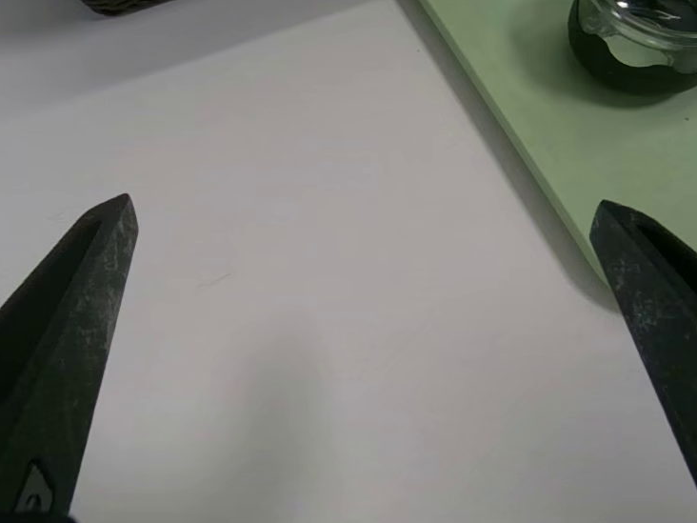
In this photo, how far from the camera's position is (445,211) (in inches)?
10.99

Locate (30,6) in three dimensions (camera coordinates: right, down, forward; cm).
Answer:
(-18.5, -14.9, 34.1)

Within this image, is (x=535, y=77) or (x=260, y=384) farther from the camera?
(x=535, y=77)

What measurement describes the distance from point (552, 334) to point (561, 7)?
7.30 inches

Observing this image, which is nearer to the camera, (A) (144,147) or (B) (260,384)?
(B) (260,384)

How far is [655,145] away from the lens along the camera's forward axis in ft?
0.95

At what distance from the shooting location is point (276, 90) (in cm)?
31.1

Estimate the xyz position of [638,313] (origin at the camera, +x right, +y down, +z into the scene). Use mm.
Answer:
(50, 9, 110)

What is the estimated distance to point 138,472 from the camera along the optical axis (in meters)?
0.23

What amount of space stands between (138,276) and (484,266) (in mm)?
151

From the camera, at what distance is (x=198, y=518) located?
22.5 centimetres

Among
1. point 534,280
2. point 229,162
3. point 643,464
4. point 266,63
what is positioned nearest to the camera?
point 643,464

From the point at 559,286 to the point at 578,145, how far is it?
73 mm

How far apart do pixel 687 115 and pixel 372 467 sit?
221 mm

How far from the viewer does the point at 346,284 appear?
0.26 metres

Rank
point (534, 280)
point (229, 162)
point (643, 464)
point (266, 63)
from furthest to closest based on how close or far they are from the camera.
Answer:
point (266, 63), point (229, 162), point (534, 280), point (643, 464)

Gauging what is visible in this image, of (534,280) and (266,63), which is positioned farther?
(266,63)

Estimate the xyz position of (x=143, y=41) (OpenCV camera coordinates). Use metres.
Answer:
(-0.113, -0.121, 0.328)

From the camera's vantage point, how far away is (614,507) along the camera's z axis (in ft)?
0.74

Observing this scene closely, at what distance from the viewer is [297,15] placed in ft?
1.09

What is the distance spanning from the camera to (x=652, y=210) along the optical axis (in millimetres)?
276

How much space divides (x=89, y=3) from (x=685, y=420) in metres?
0.34

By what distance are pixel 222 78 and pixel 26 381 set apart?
0.27m
